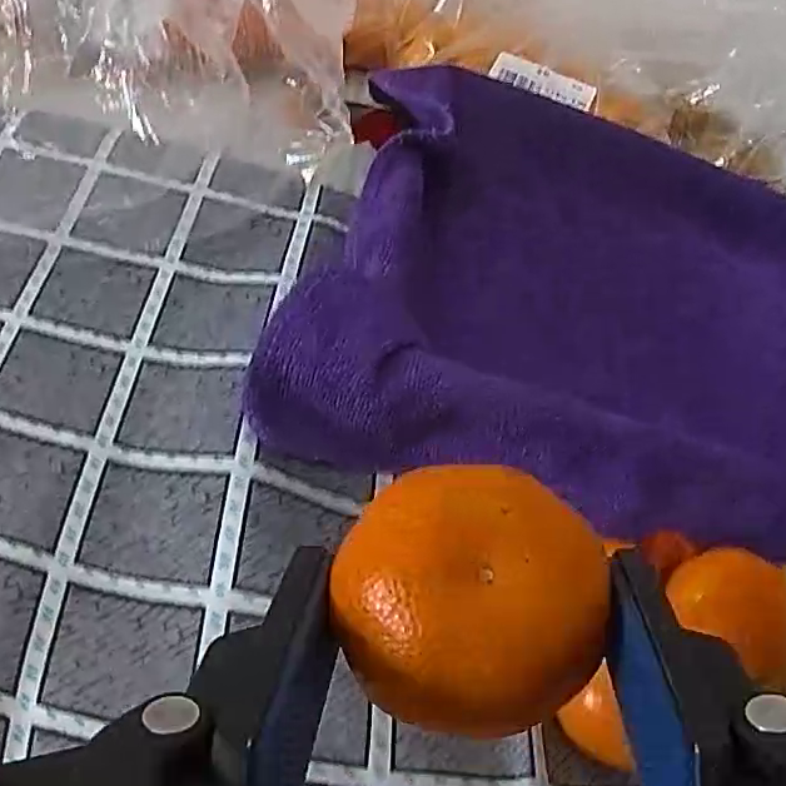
Could a parallel gripper set to 90 mm close around the orange at (464, 578)? True or false?
True.
Please tell me whether the purple towel or the orange at (464, 578) is farther from the camera. Tell me briefly.
It would be the purple towel.
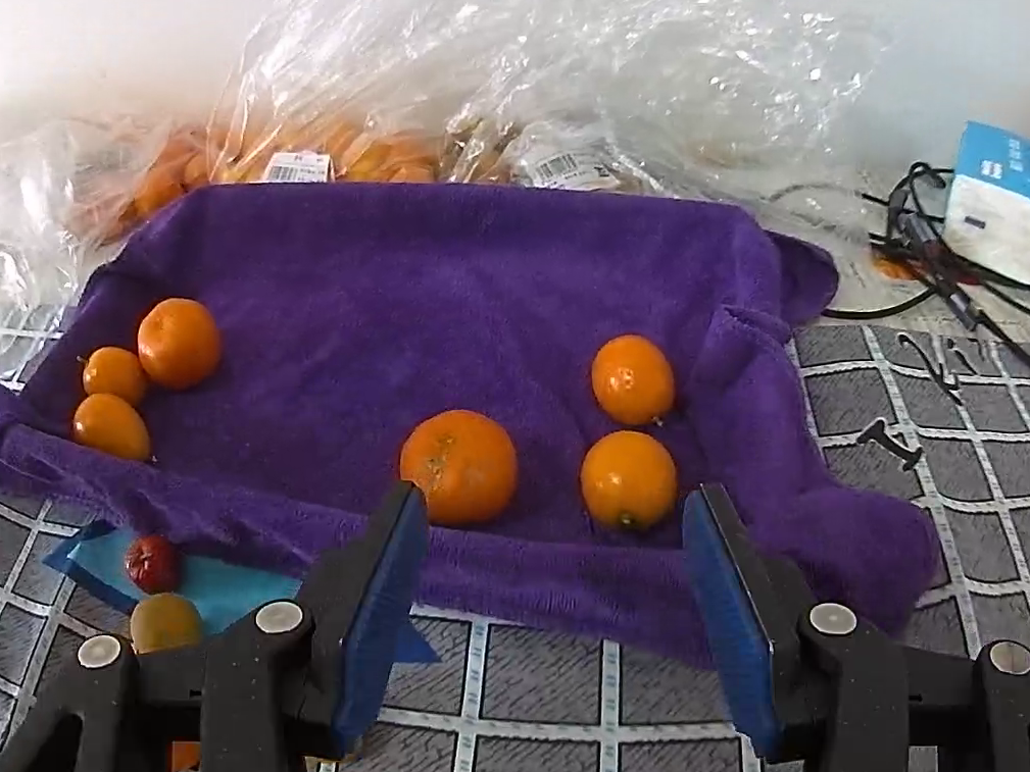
Please tell me whether the blue-white box or the red fruit at (154, 561) is farther from the camera. Tell me briefly.
It would be the blue-white box.
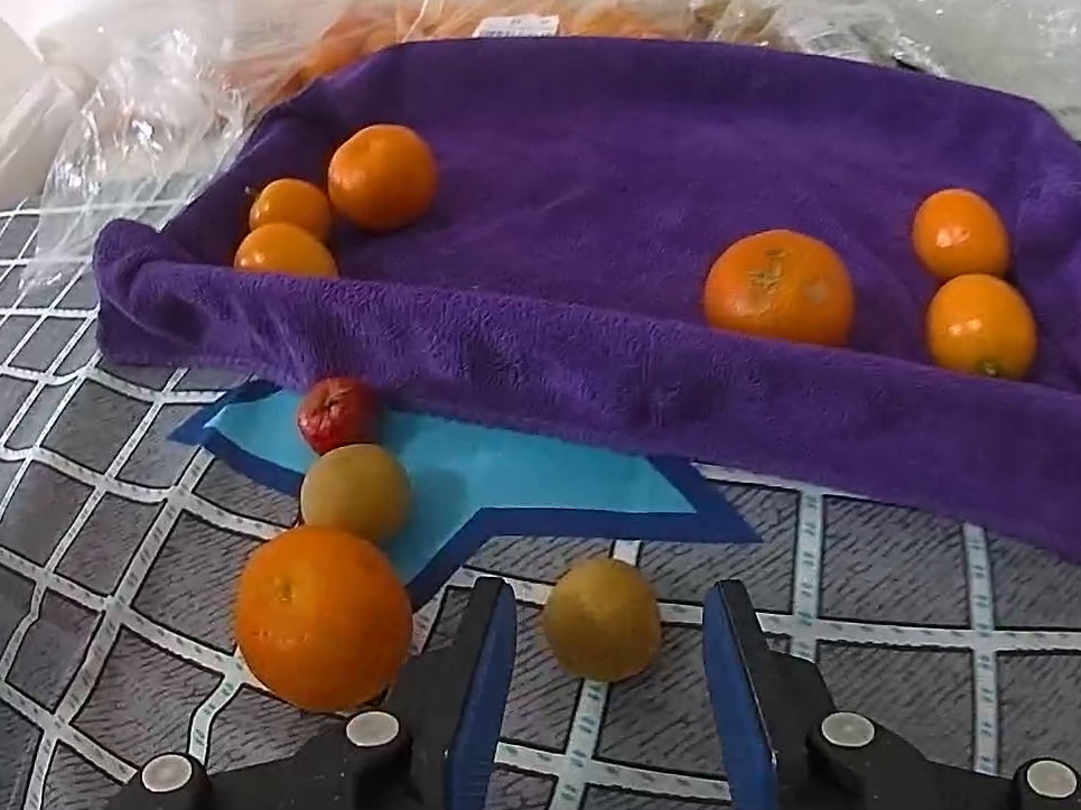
Please tell me whether the purple towel or the smaller orange fruit at (977, 325) is farther from the camera. Tell me briefly.
It would be the purple towel.
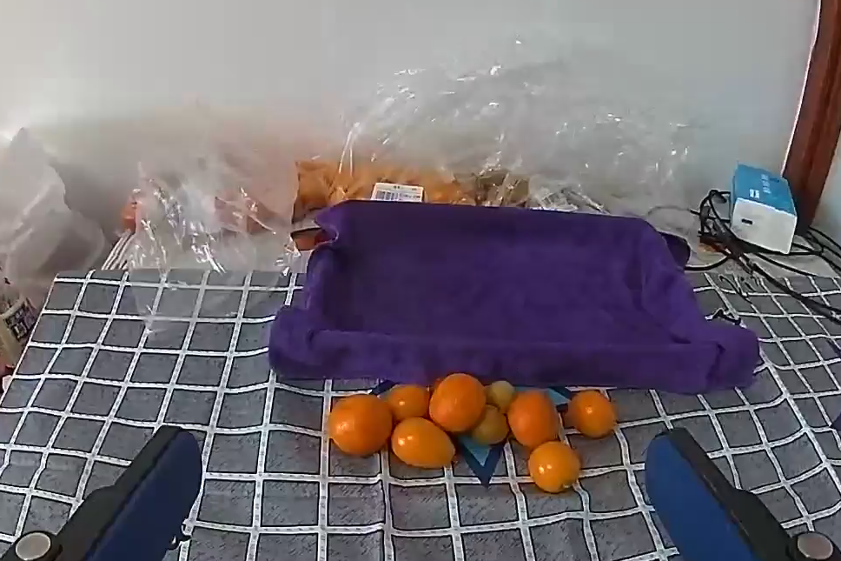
Please tell me whether the purple towel at (415, 292) or the orange at (357, 422) is farther from the camera. Tell me briefly.
It would be the purple towel.
